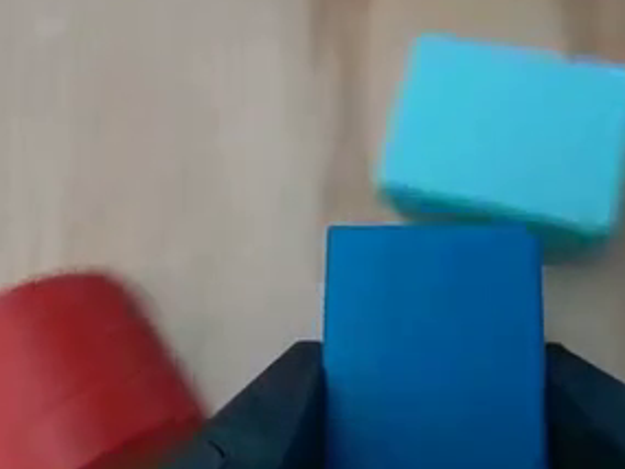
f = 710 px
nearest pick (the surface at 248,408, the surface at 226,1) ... surface at 248,408
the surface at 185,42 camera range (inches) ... 5.6
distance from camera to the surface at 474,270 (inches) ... 3.7
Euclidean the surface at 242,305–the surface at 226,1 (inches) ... 2.5
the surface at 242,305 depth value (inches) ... 4.8
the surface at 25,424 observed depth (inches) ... 3.9
